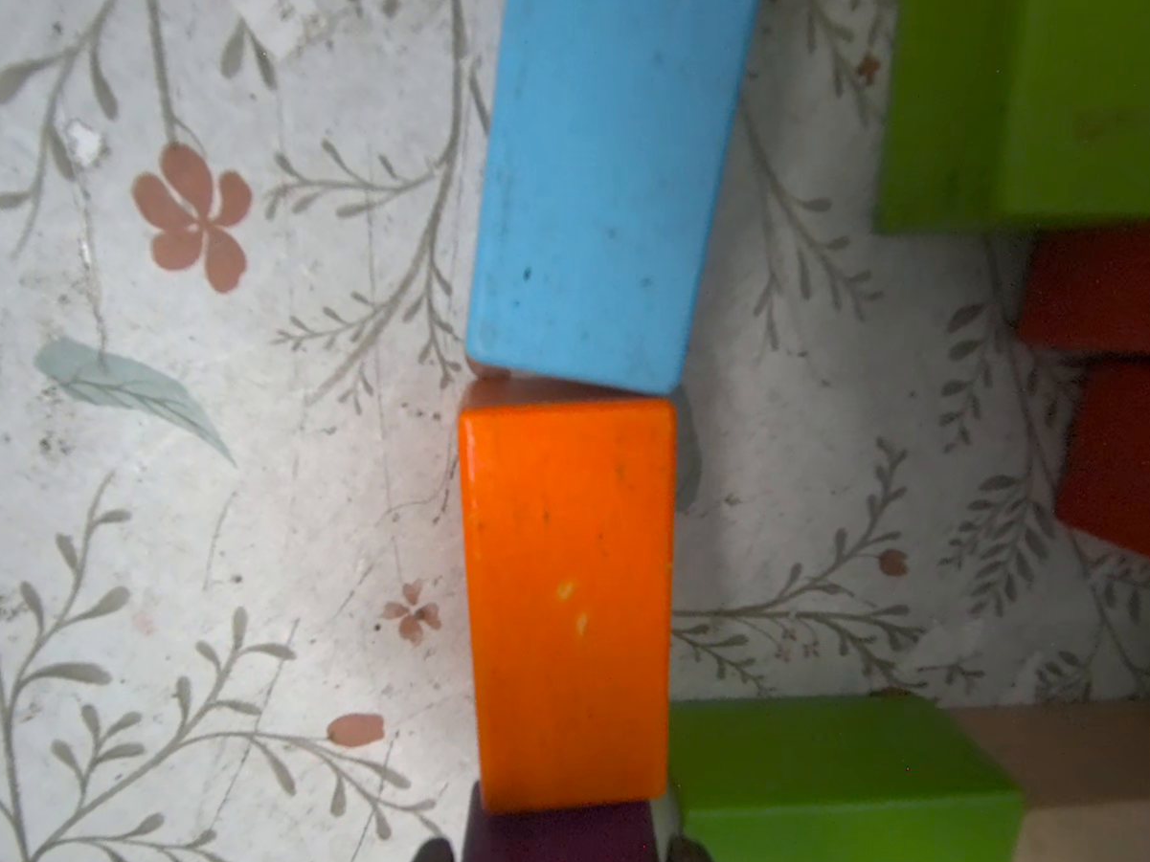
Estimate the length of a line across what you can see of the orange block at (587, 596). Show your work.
True size ~ 2.9 cm
Edge pixels: (468, 596), (670, 596)
Size in pixels = 670 - 468 = 202 px
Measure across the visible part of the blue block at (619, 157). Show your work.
True size ~ 2.8 cm
Edge pixels: (491, 134), (720, 175)
Size in pixels = sqrt((720 - 491)**2 + (175 - 134)**2) = 233 px
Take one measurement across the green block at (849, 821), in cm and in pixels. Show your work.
True size ~ 5.9 cm
Edge pixels: (684, 826), (1020, 817)
Size in pixels = sqrt((1020 - 684)**2 + (826 - 817)**2) = 336 px
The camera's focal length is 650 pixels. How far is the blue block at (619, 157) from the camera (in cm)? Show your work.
Distance = focal length * true size / size in pixels = 650 * 2.8 / 233 = 7.8 cm
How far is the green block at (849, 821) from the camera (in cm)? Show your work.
Distance = focal length * true size / size in pixels = 650 * 5.9 / 336 = 11.4 cm
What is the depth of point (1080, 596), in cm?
13.4
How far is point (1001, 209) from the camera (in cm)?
8.3
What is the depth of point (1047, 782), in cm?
11.8
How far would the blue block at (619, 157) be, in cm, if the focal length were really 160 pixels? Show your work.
Distance = focal length * true size / size in pixels = 160 * 2.8 / 233 = 1.9 cm
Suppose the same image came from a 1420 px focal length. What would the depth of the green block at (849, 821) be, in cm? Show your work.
Distance = focal length * true size / size in pixels = 1420 * 5.9 / 336 = 24.9 cm
